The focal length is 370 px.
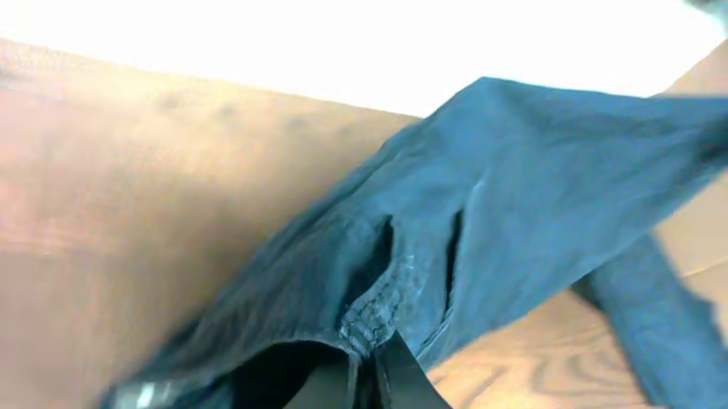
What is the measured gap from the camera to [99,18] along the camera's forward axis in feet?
1.744

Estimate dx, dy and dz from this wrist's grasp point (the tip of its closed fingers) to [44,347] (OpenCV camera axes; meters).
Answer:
(-0.307, 0.102, 0.255)

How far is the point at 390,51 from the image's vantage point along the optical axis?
2.235 ft

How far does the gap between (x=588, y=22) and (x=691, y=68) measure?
1.154 feet

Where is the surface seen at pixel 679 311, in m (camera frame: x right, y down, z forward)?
(0.610, 0.209, 0.713)

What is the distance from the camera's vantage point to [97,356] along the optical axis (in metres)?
0.361

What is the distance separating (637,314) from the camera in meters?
0.696

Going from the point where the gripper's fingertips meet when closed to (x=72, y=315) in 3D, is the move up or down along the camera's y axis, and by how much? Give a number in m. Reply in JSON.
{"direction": "down", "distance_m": 0.079}

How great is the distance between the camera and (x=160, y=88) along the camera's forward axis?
596mm

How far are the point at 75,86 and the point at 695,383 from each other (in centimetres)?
111.3

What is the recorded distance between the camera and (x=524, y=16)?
26.76 inches

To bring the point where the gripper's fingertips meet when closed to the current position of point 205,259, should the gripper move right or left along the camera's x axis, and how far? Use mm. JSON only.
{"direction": "left", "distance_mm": 201}

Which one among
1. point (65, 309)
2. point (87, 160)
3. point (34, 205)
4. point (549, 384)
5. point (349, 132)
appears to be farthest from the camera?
point (349, 132)

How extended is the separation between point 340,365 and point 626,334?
31.65 inches

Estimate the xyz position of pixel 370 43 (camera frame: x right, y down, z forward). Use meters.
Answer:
(0.006, -0.289, 0.659)

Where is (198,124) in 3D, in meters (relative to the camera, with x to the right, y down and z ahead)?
(-0.267, -0.128, 0.583)

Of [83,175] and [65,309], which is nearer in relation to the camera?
[65,309]

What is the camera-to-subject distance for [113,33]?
0.553 meters

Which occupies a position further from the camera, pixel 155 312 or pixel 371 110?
pixel 371 110

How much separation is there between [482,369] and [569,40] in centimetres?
66.0

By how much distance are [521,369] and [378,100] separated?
21.80 inches

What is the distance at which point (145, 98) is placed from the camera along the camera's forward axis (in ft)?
1.873

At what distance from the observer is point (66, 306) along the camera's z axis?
0.375 meters

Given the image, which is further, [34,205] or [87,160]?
[87,160]

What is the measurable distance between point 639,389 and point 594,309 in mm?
140

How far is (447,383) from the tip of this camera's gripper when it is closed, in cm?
45.7

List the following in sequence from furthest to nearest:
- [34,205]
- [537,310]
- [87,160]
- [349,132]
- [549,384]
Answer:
[349,132], [537,310], [549,384], [87,160], [34,205]
